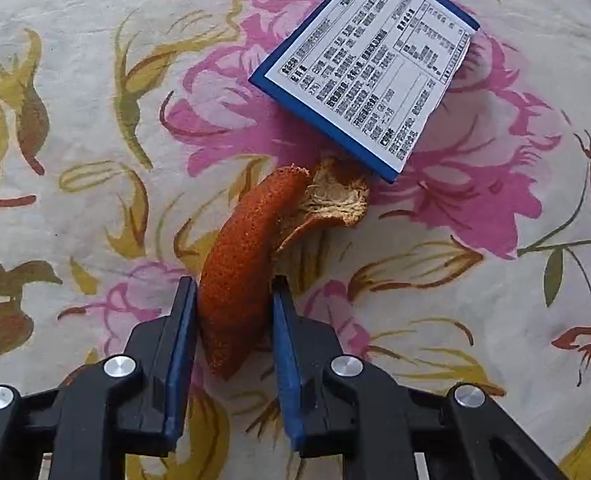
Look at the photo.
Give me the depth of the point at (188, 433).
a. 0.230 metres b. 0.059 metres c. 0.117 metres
c. 0.117 metres
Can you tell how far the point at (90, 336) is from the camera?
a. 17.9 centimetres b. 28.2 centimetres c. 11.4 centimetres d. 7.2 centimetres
c. 11.4 centimetres
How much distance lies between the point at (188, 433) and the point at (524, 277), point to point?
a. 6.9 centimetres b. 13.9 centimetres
b. 13.9 centimetres
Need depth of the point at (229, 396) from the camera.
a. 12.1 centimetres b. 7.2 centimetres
a. 12.1 centimetres
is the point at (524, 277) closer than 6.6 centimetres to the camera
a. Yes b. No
b. No
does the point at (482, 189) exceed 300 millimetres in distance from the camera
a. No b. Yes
a. No
